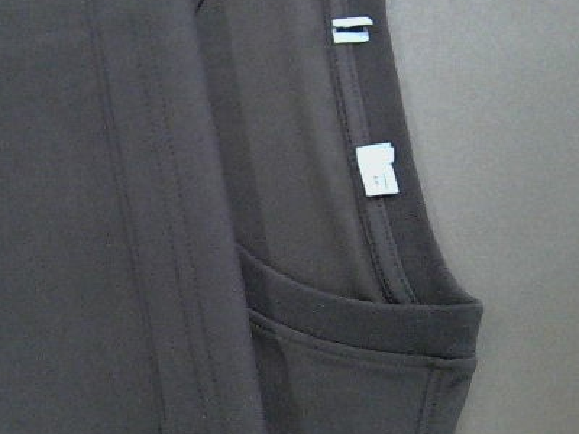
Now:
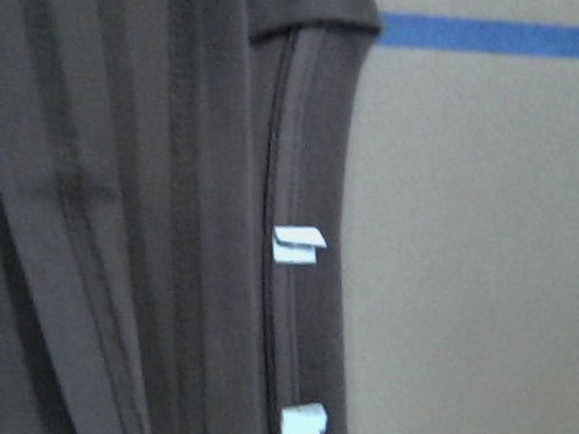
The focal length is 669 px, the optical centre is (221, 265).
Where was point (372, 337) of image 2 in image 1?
[425, 92]
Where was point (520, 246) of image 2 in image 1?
[546, 8]
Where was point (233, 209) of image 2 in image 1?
[299, 11]
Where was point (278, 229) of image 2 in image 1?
[335, 21]
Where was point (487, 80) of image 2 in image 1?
out of view
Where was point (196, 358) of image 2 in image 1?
[285, 117]
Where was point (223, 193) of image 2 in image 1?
[291, 2]
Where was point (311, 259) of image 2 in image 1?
[365, 38]
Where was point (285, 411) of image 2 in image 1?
[360, 150]
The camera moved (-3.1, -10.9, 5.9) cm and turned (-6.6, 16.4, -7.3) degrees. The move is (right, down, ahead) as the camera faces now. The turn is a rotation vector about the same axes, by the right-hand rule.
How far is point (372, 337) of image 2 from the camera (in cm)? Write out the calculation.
Match in image 1: (425, 92)
Lens distortion: small
Corrected for the turn = (425, 92) rotated by (6.6, -16.4, 7.3) degrees = (256, 33)
Shift in y = 33 - 337 = -304 px
Pixels from centre = 33 - 265 = -232 px
Depth = (focal length * move down - pixels from centre * move ahead) / shift = (669 * (-10.9) - (-232) * 5.9) / (-304) = (-7292.1 - (-1368.8)) / (-304) = -5923.3 / (-304) = 19.5 cm
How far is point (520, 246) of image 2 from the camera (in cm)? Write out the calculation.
Match in image 1: (546, 8)
Lens distortion: small
Corrected for the turn = (546, 8) rotated by (6.6, -16.4, 7.3) degrees = (375, -24)
Shift in y = -24 - 246 = -270 px
Pixels from centre = -24 - 265 = -289 px
Depth = (focal length * move down - pixels from centre * move ahead) / shift = (669 * (-10.9) - (-289) * 5.9) / (-270) = (-7292.1 - (-1705.1)) / (-270) = -5587 / (-270) = 20.7 cm
